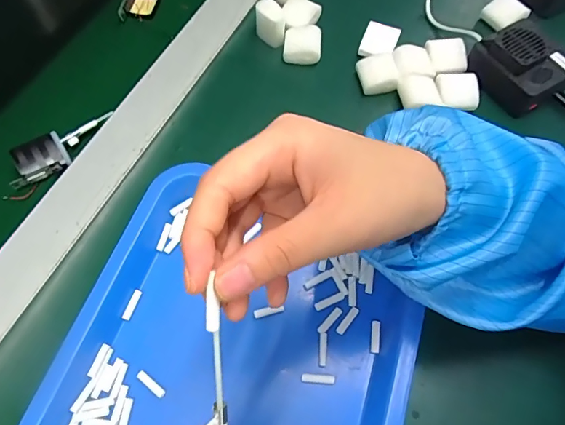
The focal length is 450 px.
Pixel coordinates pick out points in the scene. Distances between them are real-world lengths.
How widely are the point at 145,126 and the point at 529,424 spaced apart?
385mm

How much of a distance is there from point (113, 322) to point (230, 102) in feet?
0.756

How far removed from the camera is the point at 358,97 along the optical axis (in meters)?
0.434

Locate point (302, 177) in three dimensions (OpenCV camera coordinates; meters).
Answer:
(0.008, -0.014, 0.180)

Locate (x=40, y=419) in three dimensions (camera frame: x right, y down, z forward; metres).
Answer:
(-0.155, 0.132, 0.285)

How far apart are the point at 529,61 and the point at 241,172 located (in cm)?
35.2

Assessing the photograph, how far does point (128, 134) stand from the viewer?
1.323 feet

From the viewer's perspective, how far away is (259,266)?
169mm

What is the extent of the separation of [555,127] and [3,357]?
1.638ft

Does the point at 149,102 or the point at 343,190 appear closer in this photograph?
the point at 343,190

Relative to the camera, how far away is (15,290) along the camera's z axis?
1.120 ft

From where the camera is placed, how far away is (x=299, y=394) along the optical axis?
308 mm

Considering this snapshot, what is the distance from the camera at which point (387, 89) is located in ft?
1.405

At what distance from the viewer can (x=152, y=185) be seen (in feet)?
1.186

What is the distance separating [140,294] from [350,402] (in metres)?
0.170

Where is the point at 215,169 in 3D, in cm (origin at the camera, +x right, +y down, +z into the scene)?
(-2.6, -1.7, 17.3)

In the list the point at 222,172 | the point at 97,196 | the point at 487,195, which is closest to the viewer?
the point at 222,172

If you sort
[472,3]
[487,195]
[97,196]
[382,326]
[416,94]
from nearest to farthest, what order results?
[487,195]
[382,326]
[97,196]
[416,94]
[472,3]

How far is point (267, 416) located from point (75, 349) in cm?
13.9

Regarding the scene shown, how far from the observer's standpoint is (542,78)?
0.408 metres

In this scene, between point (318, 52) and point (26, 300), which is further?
point (318, 52)

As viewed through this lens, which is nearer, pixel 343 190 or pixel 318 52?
pixel 343 190

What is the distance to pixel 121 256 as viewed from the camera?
1.115 feet
